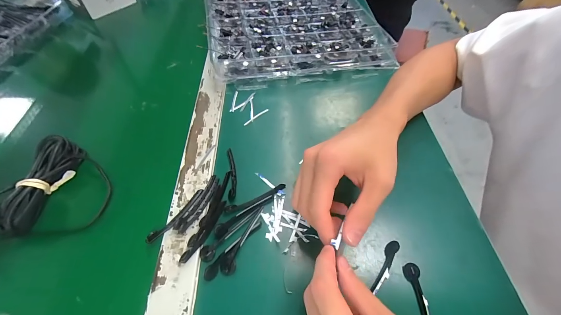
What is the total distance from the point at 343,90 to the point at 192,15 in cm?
75.5

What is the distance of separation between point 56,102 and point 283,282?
1.225 metres

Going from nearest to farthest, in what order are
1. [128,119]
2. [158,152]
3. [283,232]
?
[283,232], [128,119], [158,152]

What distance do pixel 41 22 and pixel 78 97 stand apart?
0.651m

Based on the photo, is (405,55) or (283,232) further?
(405,55)

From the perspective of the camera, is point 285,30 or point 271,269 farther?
point 285,30

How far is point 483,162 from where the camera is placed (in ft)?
4.000

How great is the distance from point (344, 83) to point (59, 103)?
1.160 meters

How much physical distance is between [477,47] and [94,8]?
69.1 cm

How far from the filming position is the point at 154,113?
1.241m

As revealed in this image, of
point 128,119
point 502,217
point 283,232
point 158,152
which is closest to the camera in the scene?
point 283,232

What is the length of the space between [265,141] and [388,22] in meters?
0.773

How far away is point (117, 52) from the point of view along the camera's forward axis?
93.1 centimetres

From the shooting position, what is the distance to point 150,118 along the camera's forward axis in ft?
4.112

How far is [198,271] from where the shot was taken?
239 mm

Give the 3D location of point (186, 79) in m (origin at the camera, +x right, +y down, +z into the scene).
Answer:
(-0.438, -0.360, 1.162)

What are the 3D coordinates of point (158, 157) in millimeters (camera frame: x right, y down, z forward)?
(-674, -1, 1381)

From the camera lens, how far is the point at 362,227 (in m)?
0.208

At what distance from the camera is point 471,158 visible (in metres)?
1.240

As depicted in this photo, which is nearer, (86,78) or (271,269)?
(271,269)

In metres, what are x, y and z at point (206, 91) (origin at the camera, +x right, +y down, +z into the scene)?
(-0.115, -0.103, 0.391)

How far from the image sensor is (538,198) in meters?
0.273

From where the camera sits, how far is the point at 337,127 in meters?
0.359
